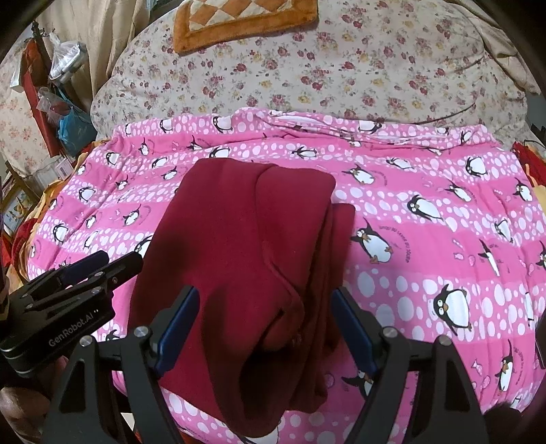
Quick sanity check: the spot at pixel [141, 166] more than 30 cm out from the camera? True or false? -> true
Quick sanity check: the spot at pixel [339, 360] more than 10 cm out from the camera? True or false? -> true
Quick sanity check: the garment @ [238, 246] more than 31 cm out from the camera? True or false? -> false
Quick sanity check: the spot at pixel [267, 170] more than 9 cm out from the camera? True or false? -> true
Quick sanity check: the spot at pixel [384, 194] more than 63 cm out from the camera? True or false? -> false
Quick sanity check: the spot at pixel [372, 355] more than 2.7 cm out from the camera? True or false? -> true
